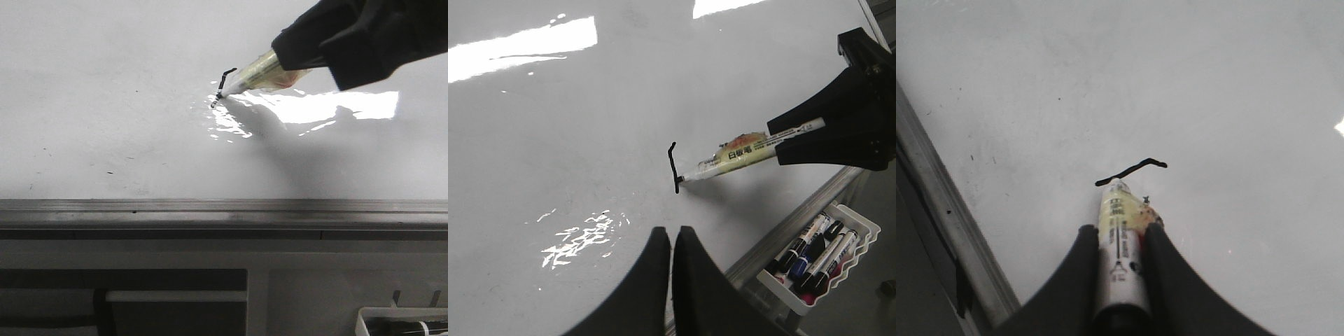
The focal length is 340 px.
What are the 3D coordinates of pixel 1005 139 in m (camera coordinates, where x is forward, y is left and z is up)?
(0.235, 0.080, 0.015)

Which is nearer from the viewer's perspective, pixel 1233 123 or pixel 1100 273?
pixel 1100 273

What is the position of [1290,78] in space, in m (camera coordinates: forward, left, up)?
(0.186, -0.090, 0.044)

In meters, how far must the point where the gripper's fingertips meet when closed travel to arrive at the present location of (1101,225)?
0.014

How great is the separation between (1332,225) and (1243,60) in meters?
0.098

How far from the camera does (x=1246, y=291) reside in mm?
176

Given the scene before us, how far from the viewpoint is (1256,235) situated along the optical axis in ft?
0.588

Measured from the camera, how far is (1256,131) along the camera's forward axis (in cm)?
18.6

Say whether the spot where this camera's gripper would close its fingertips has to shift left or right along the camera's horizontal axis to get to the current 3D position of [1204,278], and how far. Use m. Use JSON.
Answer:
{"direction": "right", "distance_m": 0.042}

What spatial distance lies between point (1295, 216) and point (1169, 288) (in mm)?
123

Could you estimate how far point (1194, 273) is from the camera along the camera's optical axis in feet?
0.277

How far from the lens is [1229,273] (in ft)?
0.590

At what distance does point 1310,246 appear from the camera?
0.552 ft

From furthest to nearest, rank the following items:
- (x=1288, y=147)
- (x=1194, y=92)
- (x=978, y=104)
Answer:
(x=978, y=104)
(x=1194, y=92)
(x=1288, y=147)

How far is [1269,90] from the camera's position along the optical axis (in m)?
0.188

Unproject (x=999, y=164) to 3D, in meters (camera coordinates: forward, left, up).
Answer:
(0.232, 0.083, -0.002)

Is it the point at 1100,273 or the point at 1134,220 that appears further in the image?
the point at 1134,220

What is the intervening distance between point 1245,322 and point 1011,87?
222mm

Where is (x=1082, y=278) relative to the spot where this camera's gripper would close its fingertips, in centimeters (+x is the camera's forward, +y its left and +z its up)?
(-3.6, 1.0, 0.4)

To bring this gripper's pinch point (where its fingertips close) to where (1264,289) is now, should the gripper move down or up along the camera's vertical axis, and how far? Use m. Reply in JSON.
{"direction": "down", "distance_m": 0.033}

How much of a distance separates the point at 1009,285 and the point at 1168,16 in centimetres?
19.3

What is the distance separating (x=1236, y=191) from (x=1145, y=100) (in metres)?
0.077

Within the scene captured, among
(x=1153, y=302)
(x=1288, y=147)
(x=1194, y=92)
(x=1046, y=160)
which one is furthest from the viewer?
(x=1046, y=160)

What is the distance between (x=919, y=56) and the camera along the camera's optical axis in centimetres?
27.8

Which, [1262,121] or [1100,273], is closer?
[1100,273]

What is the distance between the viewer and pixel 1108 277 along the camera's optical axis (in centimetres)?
8.9

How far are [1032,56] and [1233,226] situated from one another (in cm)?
17.6
